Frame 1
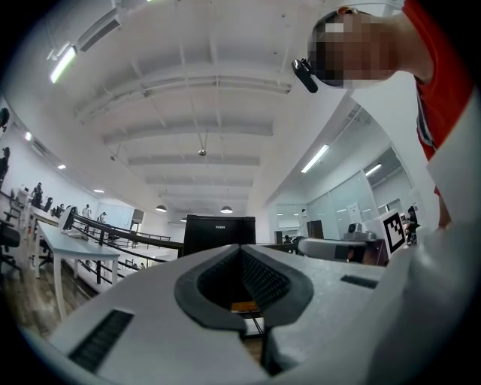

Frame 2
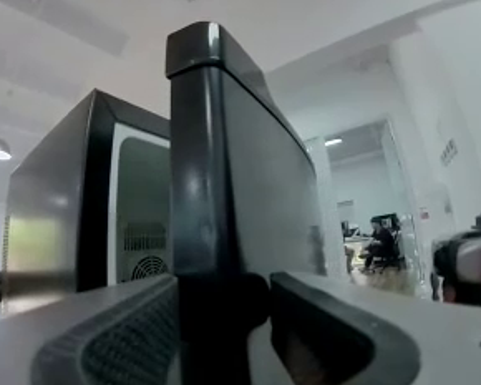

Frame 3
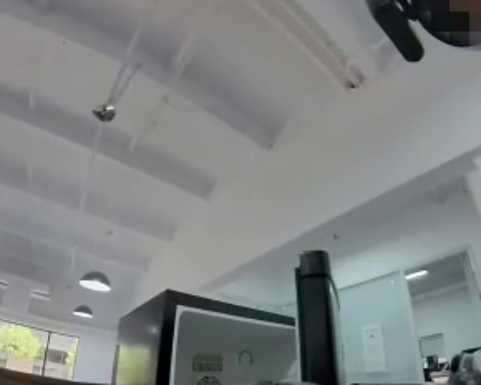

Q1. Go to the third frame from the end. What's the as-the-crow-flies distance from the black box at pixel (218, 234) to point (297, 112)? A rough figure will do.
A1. 2.1m

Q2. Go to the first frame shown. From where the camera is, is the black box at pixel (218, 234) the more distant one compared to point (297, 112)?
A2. no

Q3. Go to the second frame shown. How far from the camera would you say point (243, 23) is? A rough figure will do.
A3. 1.8m

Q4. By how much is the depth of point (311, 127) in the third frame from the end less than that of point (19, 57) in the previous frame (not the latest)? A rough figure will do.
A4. 1.3m

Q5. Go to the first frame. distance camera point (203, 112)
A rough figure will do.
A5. 2.3m

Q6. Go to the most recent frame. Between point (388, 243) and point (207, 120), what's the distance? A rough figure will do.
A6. 3.0m

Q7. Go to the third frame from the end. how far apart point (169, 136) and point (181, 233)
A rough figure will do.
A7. 6.5m

